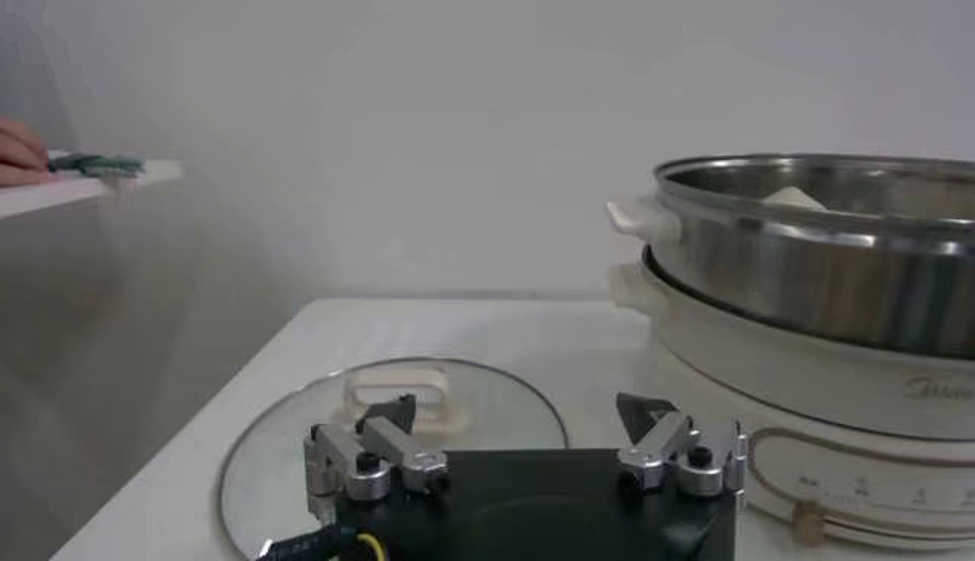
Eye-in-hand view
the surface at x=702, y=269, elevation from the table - 16.9cm.
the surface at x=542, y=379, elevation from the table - 0.0cm.
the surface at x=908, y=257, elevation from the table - 20.0cm.
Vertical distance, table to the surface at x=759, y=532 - 0.0cm.
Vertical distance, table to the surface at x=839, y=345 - 14.8cm.
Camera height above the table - 28.0cm.
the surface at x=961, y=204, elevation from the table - 18.9cm.
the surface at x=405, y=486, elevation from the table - 18.4cm.
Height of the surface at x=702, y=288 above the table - 15.6cm.
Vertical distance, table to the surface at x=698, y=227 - 19.6cm.
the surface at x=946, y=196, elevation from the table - 19.4cm.
